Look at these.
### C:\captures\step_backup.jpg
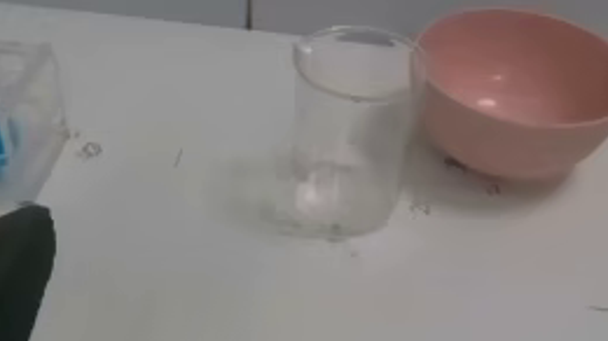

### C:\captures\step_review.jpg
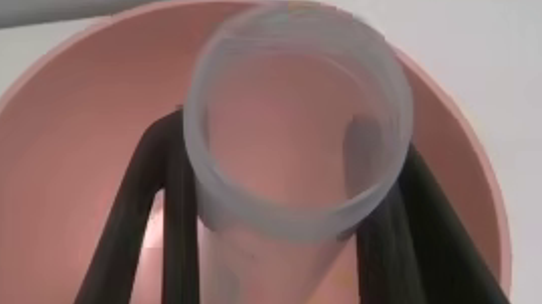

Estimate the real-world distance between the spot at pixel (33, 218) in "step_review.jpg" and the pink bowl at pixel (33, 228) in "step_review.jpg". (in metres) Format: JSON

{"answer_m": 0.003}

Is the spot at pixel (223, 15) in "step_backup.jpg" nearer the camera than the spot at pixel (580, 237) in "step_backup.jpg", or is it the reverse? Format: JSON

{"answer": "spot at pixel (580, 237) in \"step_backup.jpg\""}

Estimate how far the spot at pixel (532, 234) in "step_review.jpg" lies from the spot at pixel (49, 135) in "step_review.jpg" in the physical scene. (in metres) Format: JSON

{"answer_m": 0.185}

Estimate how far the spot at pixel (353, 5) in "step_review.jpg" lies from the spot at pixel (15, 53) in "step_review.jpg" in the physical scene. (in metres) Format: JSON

{"answer_m": 0.154}

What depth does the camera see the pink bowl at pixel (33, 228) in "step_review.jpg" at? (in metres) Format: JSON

{"answer_m": 0.194}

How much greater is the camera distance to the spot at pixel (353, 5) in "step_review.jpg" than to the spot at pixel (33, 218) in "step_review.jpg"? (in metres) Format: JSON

{"answer_m": 0.112}

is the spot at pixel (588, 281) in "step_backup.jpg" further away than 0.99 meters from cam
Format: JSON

{"answer": false}

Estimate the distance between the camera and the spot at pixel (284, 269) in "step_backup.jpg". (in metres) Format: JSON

{"answer_m": 0.459}

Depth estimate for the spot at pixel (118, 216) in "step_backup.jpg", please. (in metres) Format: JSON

{"answer_m": 0.486}

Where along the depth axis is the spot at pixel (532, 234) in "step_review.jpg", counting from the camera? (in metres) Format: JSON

{"answer_m": 0.261}

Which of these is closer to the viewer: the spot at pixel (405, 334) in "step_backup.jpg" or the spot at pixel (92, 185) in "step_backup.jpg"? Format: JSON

{"answer": "spot at pixel (405, 334) in \"step_backup.jpg\""}

